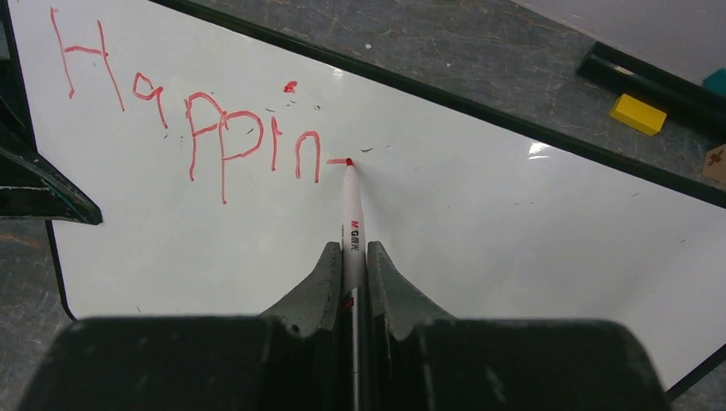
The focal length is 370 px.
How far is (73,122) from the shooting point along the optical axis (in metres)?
0.23

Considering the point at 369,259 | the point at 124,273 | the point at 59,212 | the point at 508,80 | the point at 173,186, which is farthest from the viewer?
the point at 508,80

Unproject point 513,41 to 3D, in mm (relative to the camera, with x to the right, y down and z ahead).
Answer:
(183, -199, 442)

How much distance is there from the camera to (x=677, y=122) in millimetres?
409

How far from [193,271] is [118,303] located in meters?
0.10

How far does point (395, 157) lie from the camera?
178mm

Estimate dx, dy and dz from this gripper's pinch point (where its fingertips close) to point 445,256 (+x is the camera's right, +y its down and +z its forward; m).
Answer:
(0.045, 0.009, 0.043)

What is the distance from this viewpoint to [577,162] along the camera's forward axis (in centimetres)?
15.7

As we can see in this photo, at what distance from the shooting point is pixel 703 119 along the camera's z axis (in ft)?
1.29

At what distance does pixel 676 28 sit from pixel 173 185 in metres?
0.52

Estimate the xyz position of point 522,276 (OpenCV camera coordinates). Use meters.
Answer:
(0.081, 0.035, 0.185)

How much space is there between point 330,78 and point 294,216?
7.9 centimetres

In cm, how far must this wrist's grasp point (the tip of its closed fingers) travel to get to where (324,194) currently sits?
5.6

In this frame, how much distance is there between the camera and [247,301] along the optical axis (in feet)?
0.83

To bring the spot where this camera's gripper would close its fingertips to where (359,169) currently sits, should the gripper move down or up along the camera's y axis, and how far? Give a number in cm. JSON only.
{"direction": "up", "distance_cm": 3.6}

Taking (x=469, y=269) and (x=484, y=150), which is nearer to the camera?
(x=484, y=150)

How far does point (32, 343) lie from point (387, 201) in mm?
394

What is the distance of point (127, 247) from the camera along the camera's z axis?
0.26 meters

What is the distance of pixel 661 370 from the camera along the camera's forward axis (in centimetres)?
18.7

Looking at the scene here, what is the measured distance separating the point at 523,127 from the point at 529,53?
343 mm

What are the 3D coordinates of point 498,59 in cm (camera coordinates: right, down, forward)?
(16.3, -17.5, 43.6)

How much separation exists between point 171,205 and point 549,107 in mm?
398

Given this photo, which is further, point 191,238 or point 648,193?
point 191,238

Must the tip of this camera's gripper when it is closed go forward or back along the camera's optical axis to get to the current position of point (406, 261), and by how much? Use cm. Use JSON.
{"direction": "forward", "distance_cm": 5.1}

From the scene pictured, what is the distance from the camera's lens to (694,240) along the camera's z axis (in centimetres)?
15.7

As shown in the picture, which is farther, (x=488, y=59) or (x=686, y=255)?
(x=488, y=59)

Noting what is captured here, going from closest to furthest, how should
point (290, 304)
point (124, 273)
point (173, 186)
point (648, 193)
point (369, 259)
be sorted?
1. point (290, 304)
2. point (369, 259)
3. point (648, 193)
4. point (173, 186)
5. point (124, 273)
